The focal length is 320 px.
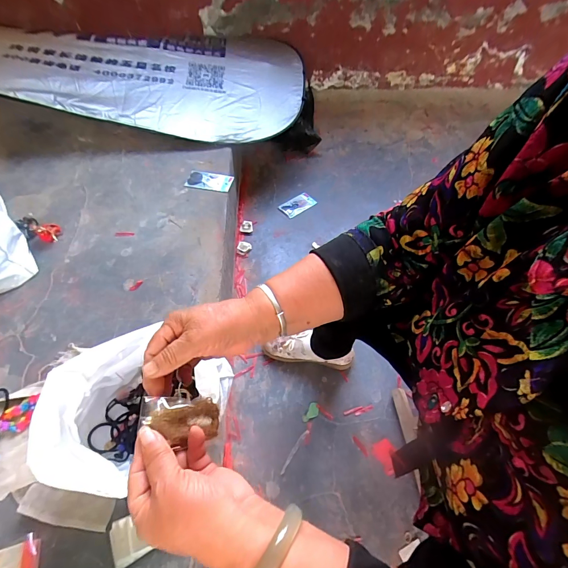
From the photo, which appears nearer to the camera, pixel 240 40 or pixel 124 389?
pixel 124 389

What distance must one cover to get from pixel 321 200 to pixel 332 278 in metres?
0.934

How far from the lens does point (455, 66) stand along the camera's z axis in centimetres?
163.0

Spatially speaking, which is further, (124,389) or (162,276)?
(162,276)

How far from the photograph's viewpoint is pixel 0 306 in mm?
722

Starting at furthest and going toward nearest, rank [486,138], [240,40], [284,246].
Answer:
[240,40]
[284,246]
[486,138]

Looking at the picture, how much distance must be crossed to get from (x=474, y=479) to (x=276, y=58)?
1.594 meters

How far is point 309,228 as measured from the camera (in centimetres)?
114.5

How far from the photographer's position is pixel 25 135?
44.90 inches

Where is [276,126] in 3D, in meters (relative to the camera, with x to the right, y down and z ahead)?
(-0.028, -0.566, 1.147)

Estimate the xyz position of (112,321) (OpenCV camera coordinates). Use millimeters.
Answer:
(-380, 84, 707)

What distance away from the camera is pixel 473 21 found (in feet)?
4.844

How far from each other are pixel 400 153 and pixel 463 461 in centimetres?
139.0

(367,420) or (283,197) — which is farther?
(283,197)

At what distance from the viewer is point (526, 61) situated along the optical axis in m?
1.639

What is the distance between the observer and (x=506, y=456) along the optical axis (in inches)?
8.26

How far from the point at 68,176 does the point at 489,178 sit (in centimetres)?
115.8

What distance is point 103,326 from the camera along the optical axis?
27.52 inches

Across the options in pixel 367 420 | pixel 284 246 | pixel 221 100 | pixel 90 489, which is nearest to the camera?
pixel 90 489

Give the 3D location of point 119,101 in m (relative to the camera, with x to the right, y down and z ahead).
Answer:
(-0.580, -0.642, 1.121)

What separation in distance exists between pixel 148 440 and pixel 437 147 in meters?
1.620

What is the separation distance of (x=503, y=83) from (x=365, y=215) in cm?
133.3

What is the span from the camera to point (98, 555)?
0.479 m
